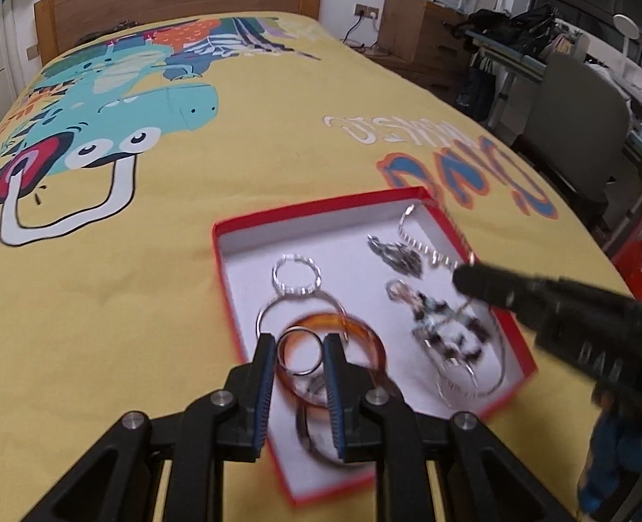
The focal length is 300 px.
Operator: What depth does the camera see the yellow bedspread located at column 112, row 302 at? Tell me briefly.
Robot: Its depth is about 197 mm.
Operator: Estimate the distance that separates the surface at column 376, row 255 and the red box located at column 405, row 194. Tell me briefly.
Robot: About 70 mm.
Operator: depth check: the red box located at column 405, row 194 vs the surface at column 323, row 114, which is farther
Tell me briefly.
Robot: The surface at column 323, row 114, by depth.
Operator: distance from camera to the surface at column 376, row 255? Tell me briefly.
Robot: It's roughly 261 mm from the lens.
